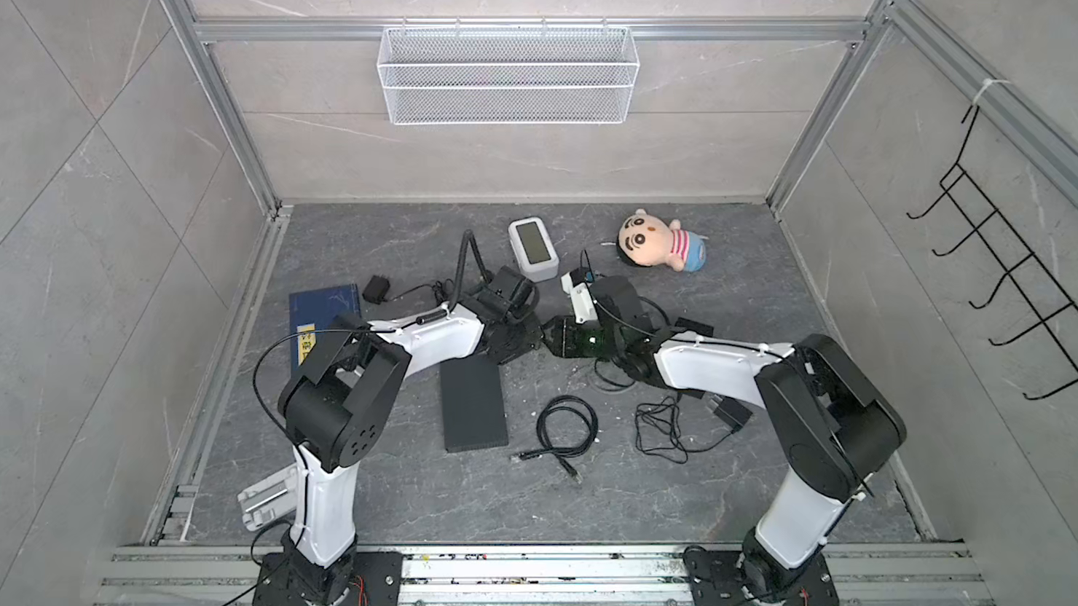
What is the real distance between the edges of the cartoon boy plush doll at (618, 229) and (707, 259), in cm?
18.2
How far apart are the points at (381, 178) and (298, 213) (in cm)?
20.5
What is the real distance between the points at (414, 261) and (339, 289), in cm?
16.4
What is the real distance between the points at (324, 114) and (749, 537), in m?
1.019
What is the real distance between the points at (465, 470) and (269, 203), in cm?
77.6
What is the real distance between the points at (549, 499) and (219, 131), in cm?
93.1
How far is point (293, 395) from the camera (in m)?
0.526
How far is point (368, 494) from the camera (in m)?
0.829
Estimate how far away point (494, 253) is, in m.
1.143
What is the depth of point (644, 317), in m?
0.758
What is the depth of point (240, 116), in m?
1.088
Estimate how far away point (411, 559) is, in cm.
77.9
